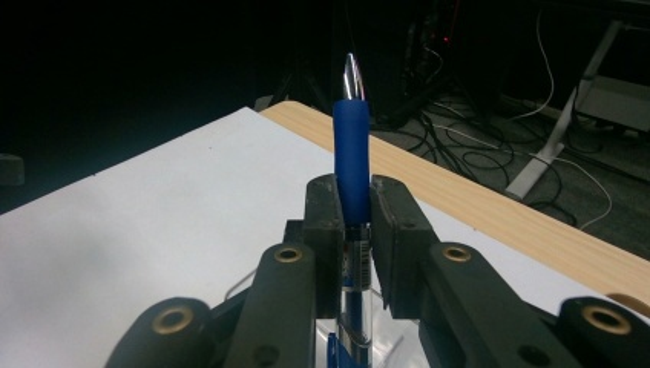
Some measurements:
[request] How far off is pixel (x=410, y=115) from the pen located at (x=350, y=154)?
[reply] 1756 millimetres.
[request] How far off is pixel (x=623, y=276) from pixel (x=454, y=272)?
[reply] 386 millimetres.
[request] How far off is pixel (x=520, y=177) from pixel (x=353, y=75)?
[reply] 1491 millimetres.
[request] How far off is pixel (x=399, y=25) from pixel (x=448, y=273)?
[reply] 1549 millimetres.
[request] Estimate the distance between the camera and pixel (x=448, y=273).
[reply] 64 millimetres.
[request] I want to know how far the pen located at (x=350, y=154) is from the camera.
[reply] 98 millimetres.
[request] How far back from the lens is pixel (x=454, y=272)?
[reply] 65 millimetres.
